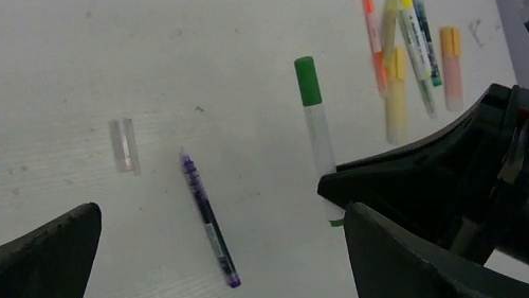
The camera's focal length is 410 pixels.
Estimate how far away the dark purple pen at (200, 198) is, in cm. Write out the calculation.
Physical size ≈ 12.3 cm
Edge pixels: (181, 148), (235, 288)
Size in the image = sqrt((235 - 181)^2 + (288 - 148)^2) = 150 px
Distance = focal length * physical size / size in the image = 410 * 12.3 / 150 = 33.6 cm
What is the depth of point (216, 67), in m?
0.371
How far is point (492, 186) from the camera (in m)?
0.192
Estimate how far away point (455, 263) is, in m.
0.090
